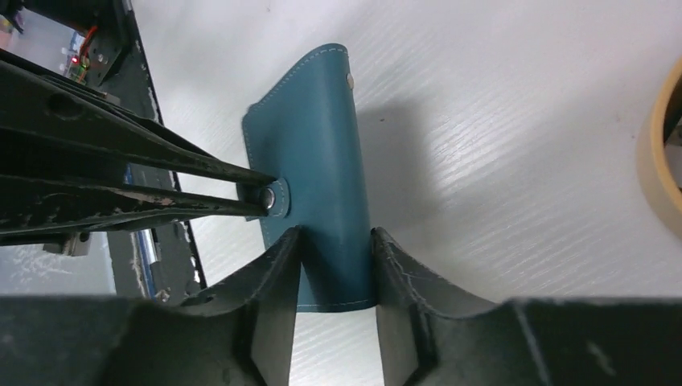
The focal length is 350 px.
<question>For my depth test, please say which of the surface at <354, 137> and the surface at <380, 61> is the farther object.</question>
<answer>The more distant is the surface at <380, 61>.</answer>
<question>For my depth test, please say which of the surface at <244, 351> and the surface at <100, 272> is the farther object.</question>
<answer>The more distant is the surface at <100, 272>.</answer>
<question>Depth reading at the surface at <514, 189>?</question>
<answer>I'd estimate 6 inches.</answer>
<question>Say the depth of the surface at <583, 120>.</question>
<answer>Roughly 5 inches.</answer>
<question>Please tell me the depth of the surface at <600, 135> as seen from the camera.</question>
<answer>Around 5 inches.</answer>
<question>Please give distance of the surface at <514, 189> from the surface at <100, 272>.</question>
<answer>They're about 15 inches apart.</answer>
